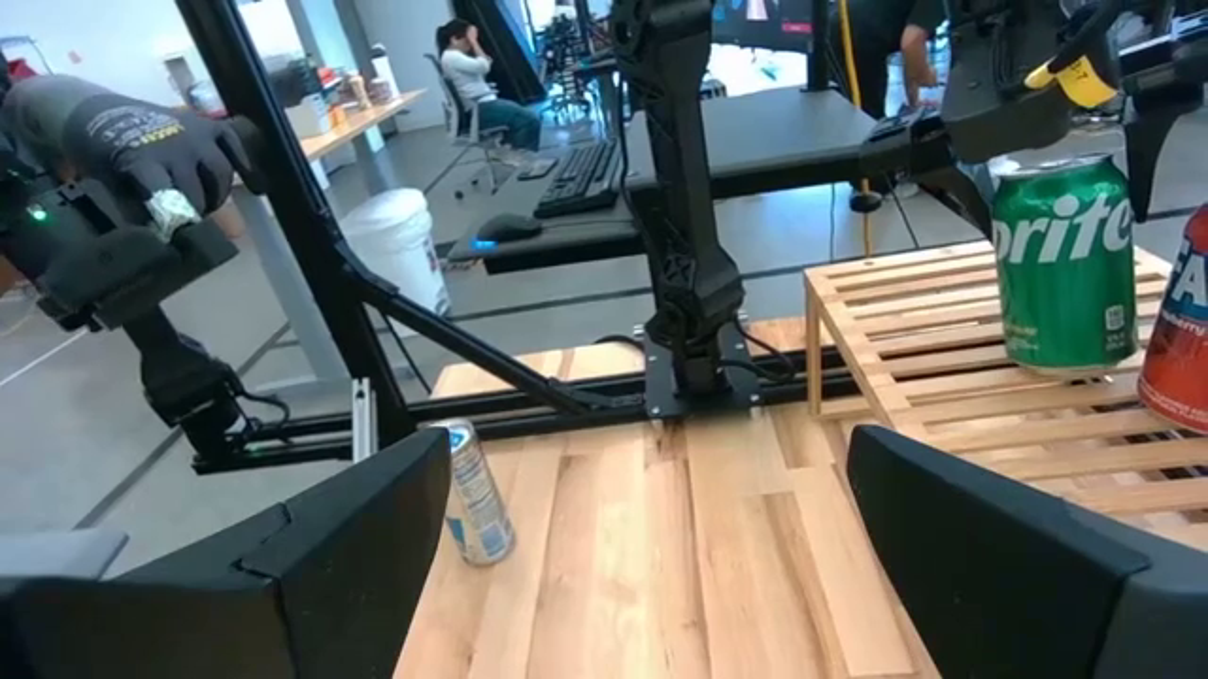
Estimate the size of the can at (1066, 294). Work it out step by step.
Real size ≈ 12.0 cm
Edges: (1060, 160), (1070, 368)
Apparent size = √((1070 - 1060)² + (368 - 160)²) = 208 px
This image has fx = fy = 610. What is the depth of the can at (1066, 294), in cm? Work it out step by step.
Distance = focal length · real size / apparent size = 610 · 12.0 / 208 = 35.2 cm
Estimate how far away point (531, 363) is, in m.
0.84
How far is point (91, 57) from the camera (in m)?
3.75
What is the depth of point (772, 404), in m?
0.67
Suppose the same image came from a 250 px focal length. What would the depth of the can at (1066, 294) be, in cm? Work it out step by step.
Distance = focal length · real size / apparent size = 250 · 12.0 / 208 = 14.4 cm
